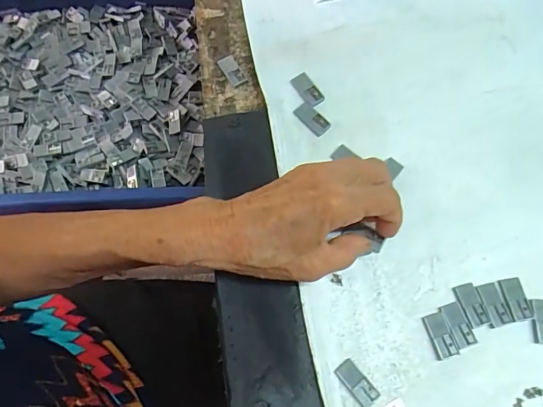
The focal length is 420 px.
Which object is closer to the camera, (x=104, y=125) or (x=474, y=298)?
(x=474, y=298)

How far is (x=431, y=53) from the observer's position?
1.124 ft

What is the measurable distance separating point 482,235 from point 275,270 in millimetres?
156

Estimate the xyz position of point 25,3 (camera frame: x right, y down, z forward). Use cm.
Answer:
(-31.6, -25.6, 53.2)

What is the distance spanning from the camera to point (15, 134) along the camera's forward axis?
1.517ft

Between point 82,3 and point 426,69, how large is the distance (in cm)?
42.9

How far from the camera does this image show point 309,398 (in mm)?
247

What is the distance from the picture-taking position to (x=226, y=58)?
33.5 cm

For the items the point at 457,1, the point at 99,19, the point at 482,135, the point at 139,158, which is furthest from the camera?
the point at 99,19

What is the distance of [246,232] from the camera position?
23.2 centimetres

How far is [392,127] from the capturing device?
31.8 cm

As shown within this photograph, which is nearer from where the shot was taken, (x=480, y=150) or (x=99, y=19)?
(x=480, y=150)

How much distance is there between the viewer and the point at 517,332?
0.27 metres

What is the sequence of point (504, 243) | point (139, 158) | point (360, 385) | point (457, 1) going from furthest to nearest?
1. point (139, 158)
2. point (457, 1)
3. point (504, 243)
4. point (360, 385)

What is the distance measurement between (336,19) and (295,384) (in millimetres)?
281

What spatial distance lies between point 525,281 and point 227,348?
201 mm

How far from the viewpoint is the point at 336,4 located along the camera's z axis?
0.35m

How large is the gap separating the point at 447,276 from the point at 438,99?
0.457 ft

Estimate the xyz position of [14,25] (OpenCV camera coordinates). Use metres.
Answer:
(-0.323, -0.223, 0.521)

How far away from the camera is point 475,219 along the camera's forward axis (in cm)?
29.7

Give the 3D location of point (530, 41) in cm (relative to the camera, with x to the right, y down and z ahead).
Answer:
(21.2, -13.3, 34.3)

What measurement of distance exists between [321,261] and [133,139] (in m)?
0.29

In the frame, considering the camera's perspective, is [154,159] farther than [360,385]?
Yes
